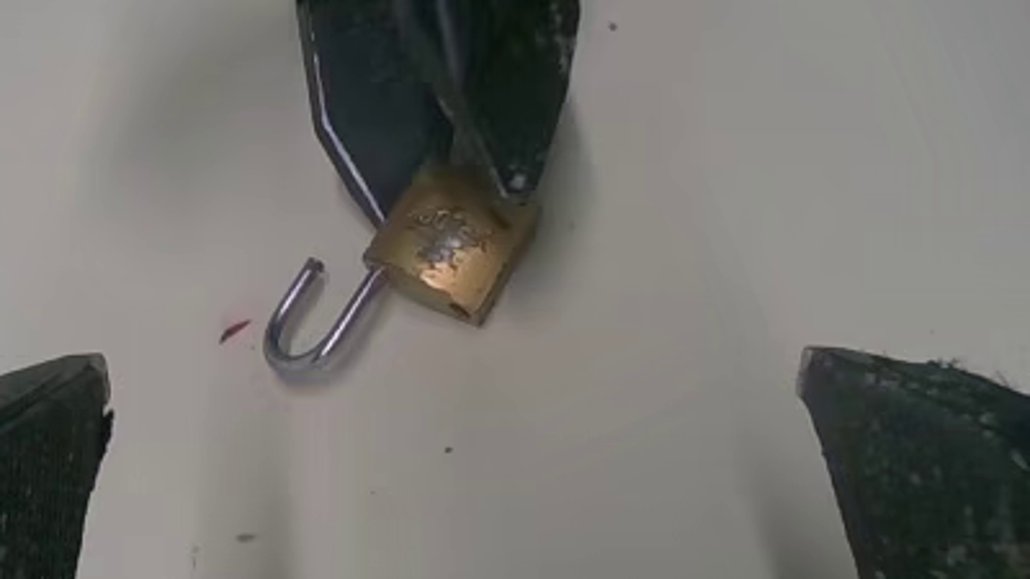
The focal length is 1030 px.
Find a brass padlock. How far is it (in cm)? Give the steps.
Position in the image: (449, 248)
Edge pixels: (395, 207), (511, 273)
Apparent span = sqrt((511 - 395)^2 + (273 - 207)^2) = 133 px
Physical span: about 2.3 cm
Distance from the camera = focal length * physical span / apparent span = 1030 * 2.3 / 133 = 17.8 cm
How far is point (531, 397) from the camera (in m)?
0.154
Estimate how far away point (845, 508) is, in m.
0.094
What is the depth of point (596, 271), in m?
0.162
